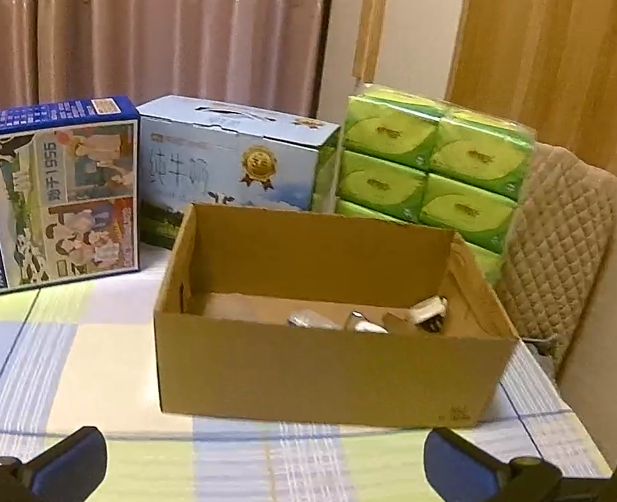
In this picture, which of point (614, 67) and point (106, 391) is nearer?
point (106, 391)

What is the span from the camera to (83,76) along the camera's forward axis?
1.333 m

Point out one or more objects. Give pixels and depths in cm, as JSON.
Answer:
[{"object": "curtain", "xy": [11, 0], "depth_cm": 117.5}]

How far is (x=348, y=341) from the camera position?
41.2cm

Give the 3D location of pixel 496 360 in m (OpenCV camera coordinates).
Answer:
(0.178, 0.098, 0.438)

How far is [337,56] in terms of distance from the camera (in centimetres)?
135.0

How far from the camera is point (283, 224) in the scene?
0.586m

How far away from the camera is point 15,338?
50.0 cm

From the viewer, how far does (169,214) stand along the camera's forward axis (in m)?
0.680

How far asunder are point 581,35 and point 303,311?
2.375 ft

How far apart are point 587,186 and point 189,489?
2.879 ft

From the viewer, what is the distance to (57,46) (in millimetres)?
1222

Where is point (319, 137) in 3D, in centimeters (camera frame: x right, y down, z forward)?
(1.5, -14.0, 60.5)

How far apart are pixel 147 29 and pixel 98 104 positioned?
3.175 feet

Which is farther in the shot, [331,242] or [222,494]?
[331,242]

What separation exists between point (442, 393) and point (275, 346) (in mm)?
174

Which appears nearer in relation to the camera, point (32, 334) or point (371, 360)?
point (371, 360)

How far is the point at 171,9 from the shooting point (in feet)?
4.297
